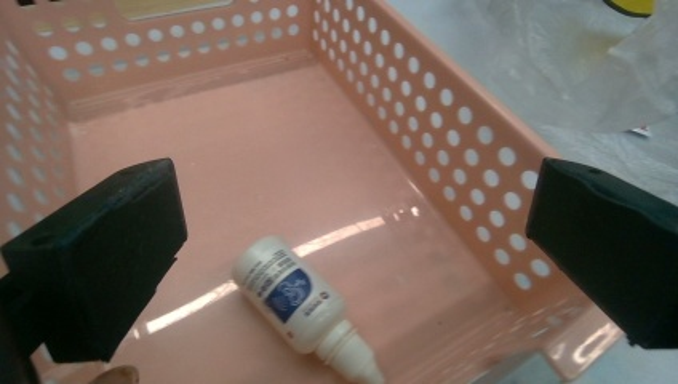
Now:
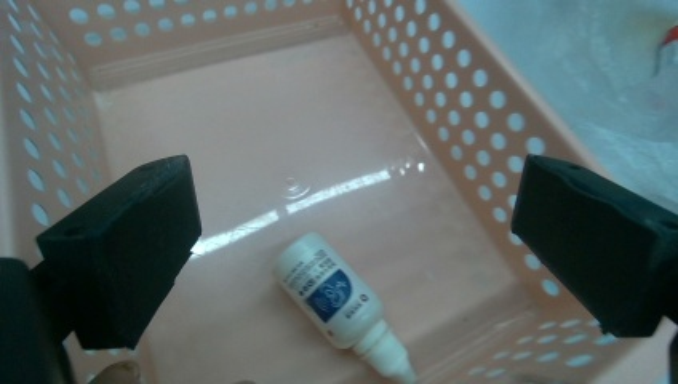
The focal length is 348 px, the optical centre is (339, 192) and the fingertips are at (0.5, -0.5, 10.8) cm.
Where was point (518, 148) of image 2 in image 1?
[492, 160]
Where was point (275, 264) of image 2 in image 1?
[234, 268]
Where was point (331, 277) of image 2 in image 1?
[290, 276]
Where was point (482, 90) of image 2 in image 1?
[450, 109]
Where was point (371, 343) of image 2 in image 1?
[334, 343]
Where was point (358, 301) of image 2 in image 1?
[318, 298]
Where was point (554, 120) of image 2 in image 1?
[519, 128]
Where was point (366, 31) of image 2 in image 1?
[340, 67]
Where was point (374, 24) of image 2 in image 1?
[347, 60]
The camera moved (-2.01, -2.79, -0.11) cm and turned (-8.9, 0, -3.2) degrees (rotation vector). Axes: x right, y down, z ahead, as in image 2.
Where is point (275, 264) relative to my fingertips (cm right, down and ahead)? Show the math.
Match in image 1: (234, 268)
Lens distortion: small
Without the rotation = (234, 268) rotated by (8.9, 0, 3.2) degrees = (234, 207)
Parallax in y = 207 - 264 = -57 px
Pixels from centre = 207 - 192 = 15 px
Depth = (focal length * move down - pixels from centre * move ahead) / parallax = (348 * (-2.79) - 15 * (-0.11)) / (-57) = (-970.92 - (-1.65)) / (-57) = -969.27 / (-57) = 17.0 cm
Right of the camera = (x - centre x) * depth / focal length = (275 - 339) * 17.0 / 348 = -3.1 cm
Down from the camera = (y - centre y) * depth / focal length = (264 - 192) * 17.0 / 348 = 3.5 cm
From the fingertips = (right, down, depth) - fingertips = (-3.1, 3.5, 17.0) - (0.5, -0.5, 10.8) = (-3.6, 4.0, 6.2) cm
Is that point where the fingertips would close? no
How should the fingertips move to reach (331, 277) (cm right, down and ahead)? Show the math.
Match in image 1: (290, 276)
Lens distortion: small
Without the rotation = (290, 276) rotated by (8.9, 0, 3.2) degrees = (288, 218)
Parallax in y = 218 - 277 = -59 px
Pixels from centre = 218 - 192 = 26 px
Depth = (focal length * move down - pixels from centre * move ahead) / parallax = (348 * (-2.79) - 26 * (-0.11)) / (-59) = (-970.92 - (-2.86)) / (-59) = -968.06 / (-59) = 16.4 cm
Right of the camera = (x - centre x) * depth / focal length = (331 - 339) * 16.4 / 348 = -0.4 cm
Down from the camera = (y - centre y) * depth / focal length = (277 - 192) * 16.4 / 348 = 4.0 cm
From the fingertips = (right, down, depth) - fingertips = (-0.4, 4.0, 16.4) - (0.5, -0.5, 10.8) = (-0.9, 4.5, 5.6) cm
Is that point where the fingertips would close? no
